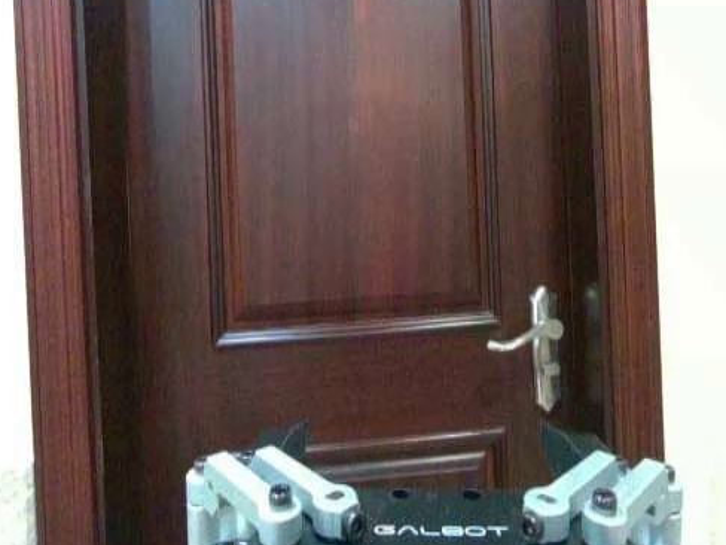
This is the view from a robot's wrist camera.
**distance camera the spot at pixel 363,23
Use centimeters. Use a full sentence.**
From where the picture was taken, the spot at pixel 363,23 is about 75.0 cm away.

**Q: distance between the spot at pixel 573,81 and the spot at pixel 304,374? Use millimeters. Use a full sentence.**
The spot at pixel 304,374 lies at a distance from the spot at pixel 573,81 of about 530 mm.

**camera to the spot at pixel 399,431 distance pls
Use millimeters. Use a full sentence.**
Measured from the camera, the spot at pixel 399,431 is 752 mm away.

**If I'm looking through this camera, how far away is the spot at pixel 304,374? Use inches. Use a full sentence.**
From the viewpoint of this photo, the spot at pixel 304,374 is 29.7 in away.

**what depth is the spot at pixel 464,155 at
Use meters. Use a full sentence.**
The spot at pixel 464,155 lies at roughly 0.751 m from the camera.

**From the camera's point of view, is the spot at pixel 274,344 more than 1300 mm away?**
No.

